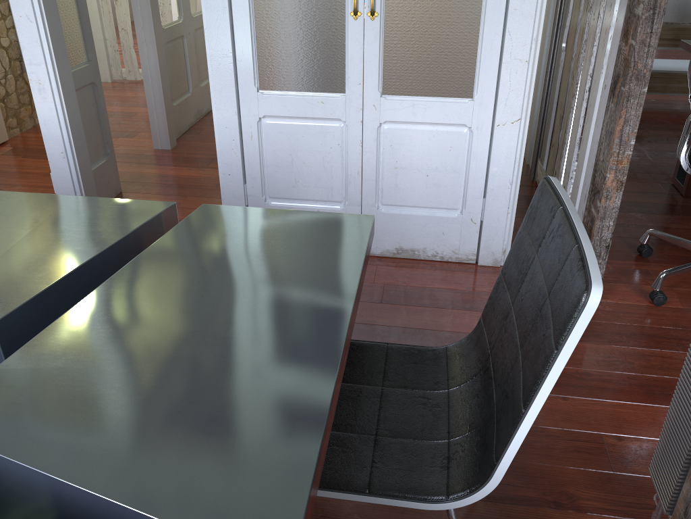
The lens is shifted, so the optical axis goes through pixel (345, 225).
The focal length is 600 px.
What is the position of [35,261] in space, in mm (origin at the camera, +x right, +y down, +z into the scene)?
(-716, 81, 1379)

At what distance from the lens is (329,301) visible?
4.06 feet

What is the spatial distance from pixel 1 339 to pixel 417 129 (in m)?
1.68

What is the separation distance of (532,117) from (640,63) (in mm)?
1739

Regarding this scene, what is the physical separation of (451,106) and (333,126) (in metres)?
0.48

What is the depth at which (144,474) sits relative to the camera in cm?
85

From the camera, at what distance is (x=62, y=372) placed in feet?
3.43

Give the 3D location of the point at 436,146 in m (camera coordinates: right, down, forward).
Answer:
(0.37, -0.32, 2.44)

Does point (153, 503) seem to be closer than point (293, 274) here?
Yes

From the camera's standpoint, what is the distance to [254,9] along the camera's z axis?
7.53 feet

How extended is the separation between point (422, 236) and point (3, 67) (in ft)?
10.5

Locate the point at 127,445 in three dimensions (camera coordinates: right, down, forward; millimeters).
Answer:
(-329, 330, 900)

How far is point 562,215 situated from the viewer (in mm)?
1032

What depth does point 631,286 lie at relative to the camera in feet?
8.15

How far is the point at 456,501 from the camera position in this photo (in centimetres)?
103

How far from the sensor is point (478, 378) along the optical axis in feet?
4.07

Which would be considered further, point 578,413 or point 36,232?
point 578,413

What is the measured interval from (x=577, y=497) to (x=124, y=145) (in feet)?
11.3

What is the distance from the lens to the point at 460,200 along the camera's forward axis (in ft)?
8.31

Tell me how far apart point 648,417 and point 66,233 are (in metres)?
1.76

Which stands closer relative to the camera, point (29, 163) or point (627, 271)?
point (627, 271)

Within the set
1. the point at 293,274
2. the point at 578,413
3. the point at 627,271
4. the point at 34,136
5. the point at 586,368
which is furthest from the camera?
the point at 34,136

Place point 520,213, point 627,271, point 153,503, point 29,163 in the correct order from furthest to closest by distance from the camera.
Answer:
point 29,163
point 520,213
point 627,271
point 153,503
